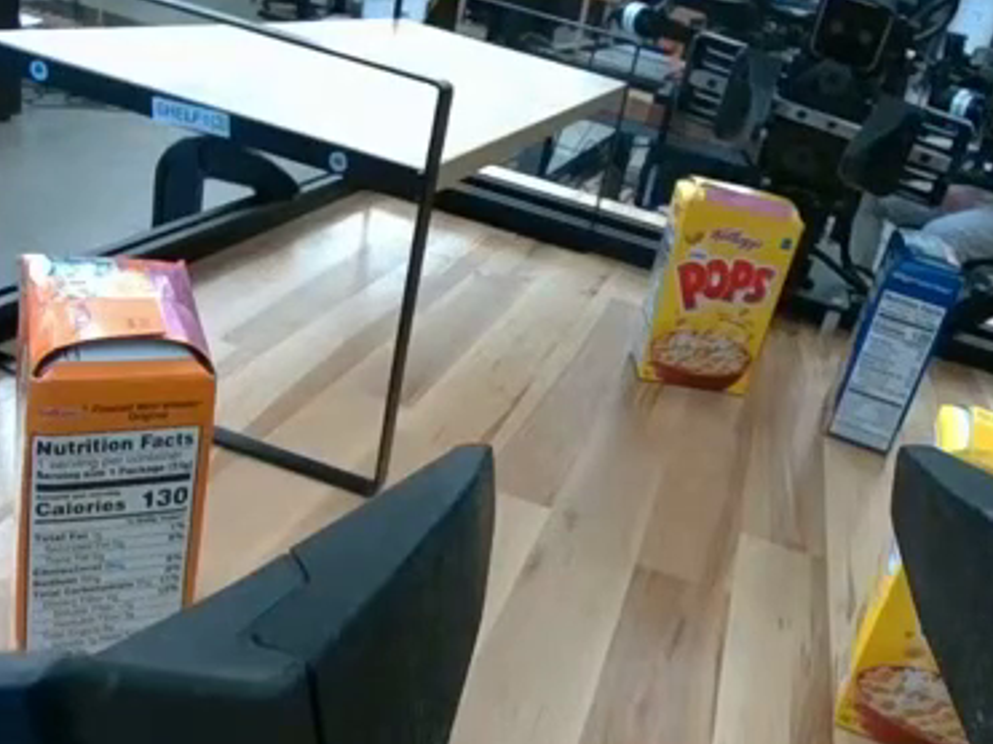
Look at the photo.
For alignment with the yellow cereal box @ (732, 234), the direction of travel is right.
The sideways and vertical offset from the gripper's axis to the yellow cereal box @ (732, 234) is 0.051m to the right and 0.063m down.
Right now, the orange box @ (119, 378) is 0.158m from the gripper tips.
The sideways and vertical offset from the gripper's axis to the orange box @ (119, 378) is 0.129m to the left and 0.022m down.
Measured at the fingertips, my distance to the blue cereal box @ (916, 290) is 0.421m.
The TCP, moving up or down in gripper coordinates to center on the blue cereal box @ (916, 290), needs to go 0.089m down.
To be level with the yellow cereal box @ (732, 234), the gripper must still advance 0.411m.
